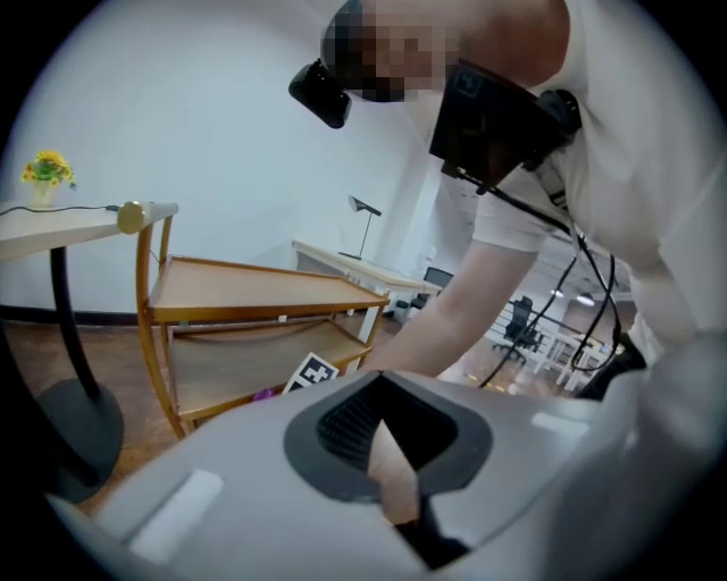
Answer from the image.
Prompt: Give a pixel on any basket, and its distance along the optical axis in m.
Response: I can't see the basket here.

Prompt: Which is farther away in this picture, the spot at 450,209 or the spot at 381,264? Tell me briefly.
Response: It's the spot at 450,209.

